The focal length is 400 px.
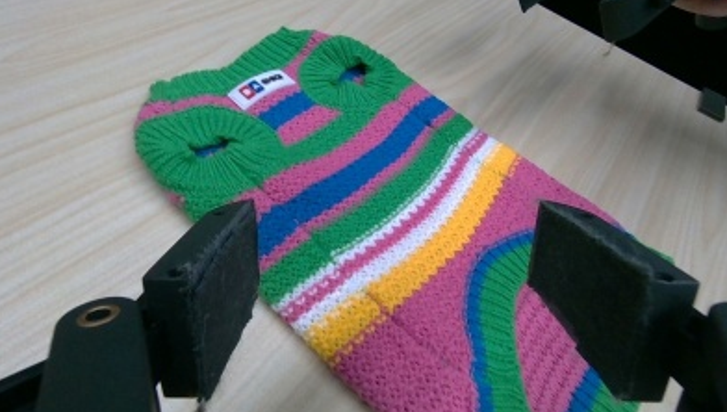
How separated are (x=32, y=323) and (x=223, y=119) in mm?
117

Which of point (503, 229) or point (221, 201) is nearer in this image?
point (221, 201)

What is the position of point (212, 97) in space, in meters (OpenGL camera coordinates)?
(-0.081, 0.058, -0.214)

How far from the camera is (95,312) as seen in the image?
0.067 metres

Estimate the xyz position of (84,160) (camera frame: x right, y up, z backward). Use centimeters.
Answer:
(-12.9, 2.1, -18.3)

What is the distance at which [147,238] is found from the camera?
16.8 centimetres

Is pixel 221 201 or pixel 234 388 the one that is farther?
pixel 221 201

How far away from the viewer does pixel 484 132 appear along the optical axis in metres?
0.261

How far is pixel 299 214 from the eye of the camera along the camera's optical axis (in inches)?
7.14

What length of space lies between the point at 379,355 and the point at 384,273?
3.5 centimetres

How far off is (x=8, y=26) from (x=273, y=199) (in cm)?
19.4

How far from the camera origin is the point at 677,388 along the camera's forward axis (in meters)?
0.182

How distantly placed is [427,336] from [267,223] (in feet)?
0.267

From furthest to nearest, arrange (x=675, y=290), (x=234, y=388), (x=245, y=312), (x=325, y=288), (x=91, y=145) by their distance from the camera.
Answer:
(x=91, y=145)
(x=325, y=288)
(x=234, y=388)
(x=245, y=312)
(x=675, y=290)

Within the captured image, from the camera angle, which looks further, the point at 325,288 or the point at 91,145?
the point at 91,145

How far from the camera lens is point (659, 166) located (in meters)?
0.280

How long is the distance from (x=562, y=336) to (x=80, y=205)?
8.55 inches

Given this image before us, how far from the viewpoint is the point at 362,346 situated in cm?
15.4

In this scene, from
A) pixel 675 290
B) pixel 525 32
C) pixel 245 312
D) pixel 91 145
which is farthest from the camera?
pixel 525 32

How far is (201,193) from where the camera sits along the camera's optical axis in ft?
0.571

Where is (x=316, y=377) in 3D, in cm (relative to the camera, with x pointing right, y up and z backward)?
(-1.8, -6.4, -15.1)

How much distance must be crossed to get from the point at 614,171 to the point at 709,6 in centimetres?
11.5

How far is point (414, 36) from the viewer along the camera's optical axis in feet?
1.025
